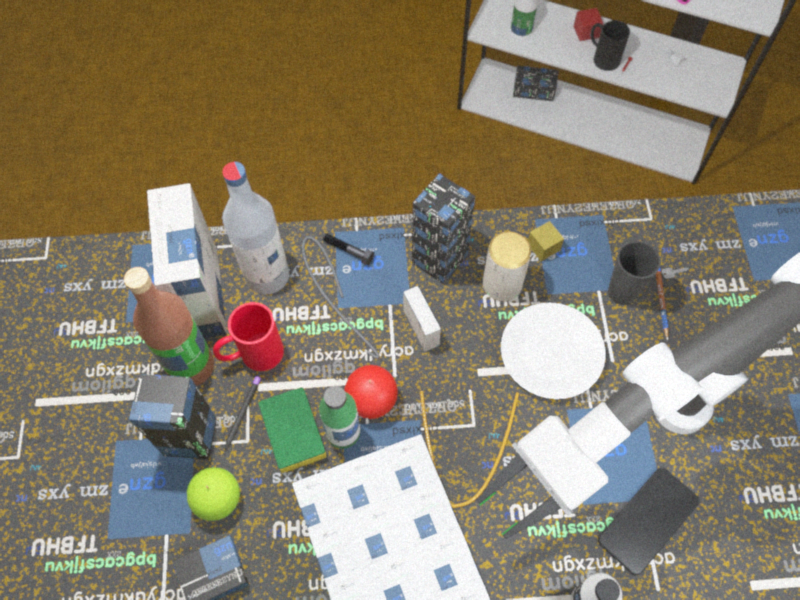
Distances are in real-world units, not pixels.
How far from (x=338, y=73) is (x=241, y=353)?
1.601m

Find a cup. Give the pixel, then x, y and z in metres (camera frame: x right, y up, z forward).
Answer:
(636, 264), at (0.385, 0.058, 1.343)

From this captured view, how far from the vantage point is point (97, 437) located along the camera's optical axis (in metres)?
1.280

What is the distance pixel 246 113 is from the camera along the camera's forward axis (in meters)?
2.591

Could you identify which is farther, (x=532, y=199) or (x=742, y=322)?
(x=532, y=199)

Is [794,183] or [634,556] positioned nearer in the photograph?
[634,556]

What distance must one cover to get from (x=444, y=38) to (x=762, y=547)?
6.531ft

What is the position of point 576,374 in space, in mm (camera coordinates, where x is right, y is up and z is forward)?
(281, -119, 1314)

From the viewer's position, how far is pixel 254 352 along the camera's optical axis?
1.258 m

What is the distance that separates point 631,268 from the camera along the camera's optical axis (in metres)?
1.357

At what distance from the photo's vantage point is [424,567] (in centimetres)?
113.6

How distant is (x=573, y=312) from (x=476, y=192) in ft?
3.800

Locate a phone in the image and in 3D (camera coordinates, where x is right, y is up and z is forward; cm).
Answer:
[648,521], at (36.4, -32.4, 120.9)

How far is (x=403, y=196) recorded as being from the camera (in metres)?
2.449

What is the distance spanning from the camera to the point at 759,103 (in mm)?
2594

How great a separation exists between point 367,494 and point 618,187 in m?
1.578

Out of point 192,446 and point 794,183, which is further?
point 794,183

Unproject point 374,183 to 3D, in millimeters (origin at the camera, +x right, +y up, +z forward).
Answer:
(-76, 349, 2470)

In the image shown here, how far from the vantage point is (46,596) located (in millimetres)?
1176
